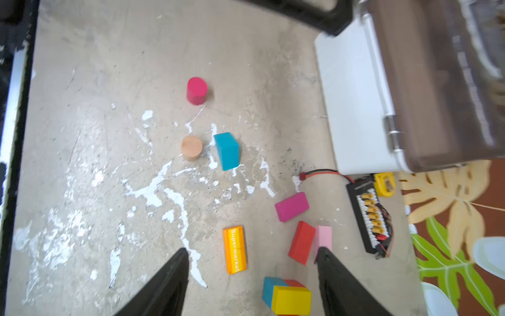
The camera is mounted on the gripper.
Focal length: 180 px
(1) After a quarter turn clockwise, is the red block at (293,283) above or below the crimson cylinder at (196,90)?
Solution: below
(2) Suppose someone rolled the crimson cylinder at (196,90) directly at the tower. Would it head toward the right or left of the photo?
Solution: right
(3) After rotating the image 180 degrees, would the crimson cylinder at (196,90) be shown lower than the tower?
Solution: yes
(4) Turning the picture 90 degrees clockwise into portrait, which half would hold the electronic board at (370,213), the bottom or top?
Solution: bottom
